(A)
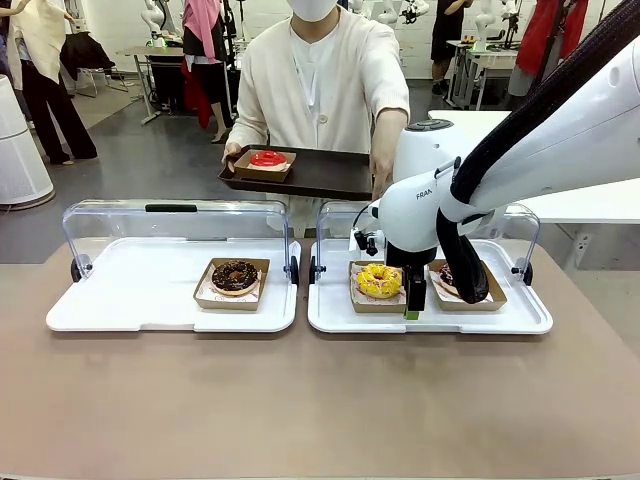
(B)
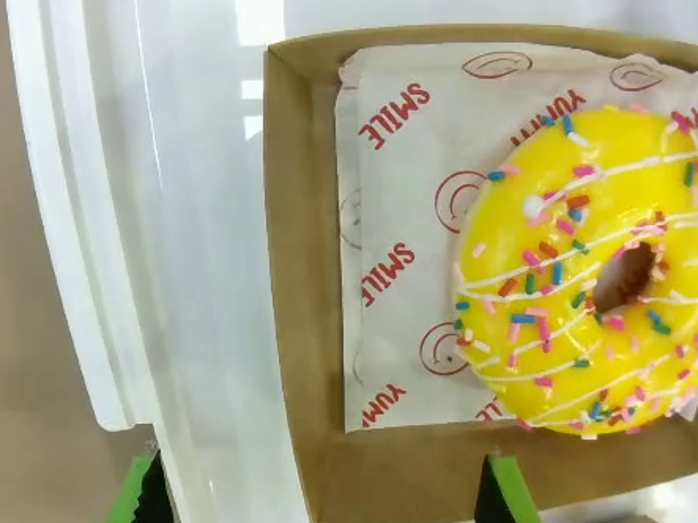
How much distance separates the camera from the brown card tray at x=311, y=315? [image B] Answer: about 15.0 cm
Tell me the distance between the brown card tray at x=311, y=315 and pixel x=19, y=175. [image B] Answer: about 9.7 cm
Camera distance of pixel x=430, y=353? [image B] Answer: about 17.0 cm
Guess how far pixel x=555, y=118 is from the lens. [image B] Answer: about 14.6 cm
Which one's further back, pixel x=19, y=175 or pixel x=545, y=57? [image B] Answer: pixel x=19, y=175
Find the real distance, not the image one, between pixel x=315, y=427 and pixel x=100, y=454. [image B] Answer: about 8.6 cm
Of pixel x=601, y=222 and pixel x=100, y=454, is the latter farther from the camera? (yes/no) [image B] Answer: yes
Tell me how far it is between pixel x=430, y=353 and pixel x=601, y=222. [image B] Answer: about 6.7 cm
